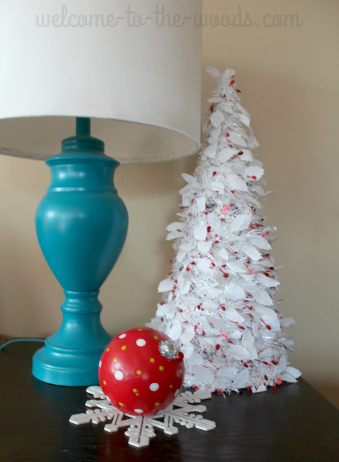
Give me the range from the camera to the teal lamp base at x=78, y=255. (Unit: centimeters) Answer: Roughly 73.3 centimeters
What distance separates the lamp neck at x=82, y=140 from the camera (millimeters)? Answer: Roughly 770 millimeters
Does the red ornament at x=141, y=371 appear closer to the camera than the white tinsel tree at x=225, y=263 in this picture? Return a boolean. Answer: True
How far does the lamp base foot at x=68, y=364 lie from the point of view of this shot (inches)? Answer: Roughly 28.8 inches
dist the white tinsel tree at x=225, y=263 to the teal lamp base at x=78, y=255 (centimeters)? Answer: Roughly 19.6 centimeters
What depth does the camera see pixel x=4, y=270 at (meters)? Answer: Roughly 0.958 meters
